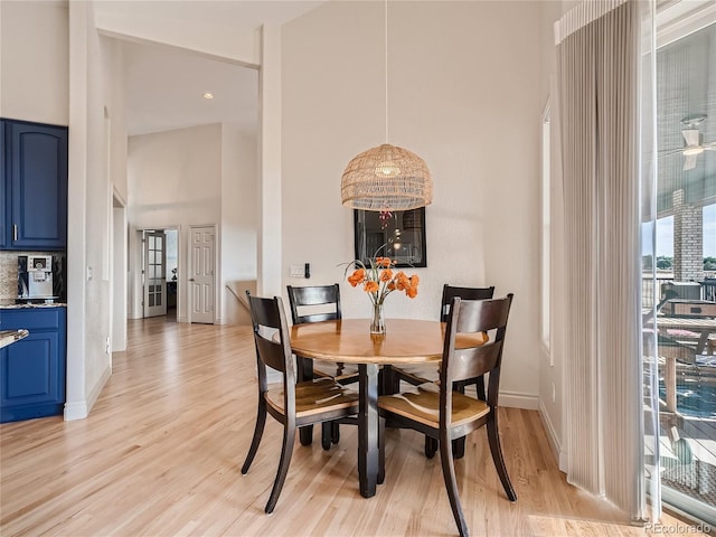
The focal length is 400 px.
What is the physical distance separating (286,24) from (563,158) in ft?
10.7

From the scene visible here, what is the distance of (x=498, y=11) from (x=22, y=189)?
13.4 ft

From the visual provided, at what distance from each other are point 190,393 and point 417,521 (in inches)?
102

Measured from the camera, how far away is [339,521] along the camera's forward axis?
1.79m

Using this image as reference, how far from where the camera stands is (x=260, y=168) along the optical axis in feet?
13.4

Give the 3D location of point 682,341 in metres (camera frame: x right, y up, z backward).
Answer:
(1.44, -0.33, -1.78)

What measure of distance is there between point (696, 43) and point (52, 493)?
12.2ft

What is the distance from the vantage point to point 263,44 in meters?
4.04

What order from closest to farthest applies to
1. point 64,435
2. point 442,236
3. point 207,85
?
point 64,435, point 442,236, point 207,85

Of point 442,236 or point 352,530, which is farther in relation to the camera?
point 442,236

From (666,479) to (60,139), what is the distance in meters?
4.48

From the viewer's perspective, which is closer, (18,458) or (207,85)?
(18,458)

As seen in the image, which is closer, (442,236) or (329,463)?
(329,463)

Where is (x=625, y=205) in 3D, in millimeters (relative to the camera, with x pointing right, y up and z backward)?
(1184, 279, -1767)

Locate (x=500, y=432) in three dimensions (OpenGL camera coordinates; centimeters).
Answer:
(100, -115, -281)

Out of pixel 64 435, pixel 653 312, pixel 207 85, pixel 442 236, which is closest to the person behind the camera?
pixel 653 312

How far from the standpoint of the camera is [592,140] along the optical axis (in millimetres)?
1928

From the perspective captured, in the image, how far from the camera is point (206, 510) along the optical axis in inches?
73.9

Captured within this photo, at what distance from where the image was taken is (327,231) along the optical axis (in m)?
3.93

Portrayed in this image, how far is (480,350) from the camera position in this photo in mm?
1830

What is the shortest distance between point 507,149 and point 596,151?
150 centimetres

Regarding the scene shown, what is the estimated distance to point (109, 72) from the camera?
4.61 meters

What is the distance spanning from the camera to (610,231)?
183 centimetres
